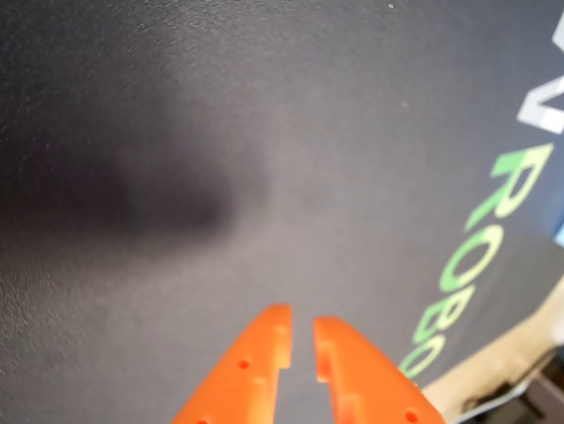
Which lies at a shorter distance from the camera: point (266, 48) or point (324, 250)? Point (266, 48) is nearer.
Point (525, 152) and point (68, 256): which is further from the camera? The more distant is point (525, 152).
Say whether point (287, 41) is located less than 0.3 meters from the camera that shot this. Return a boolean. True
Depth reading at point (217, 108)? About 0.113 meters.
Work out how far point (525, 152) is from point (287, 41). 0.299 meters or so.
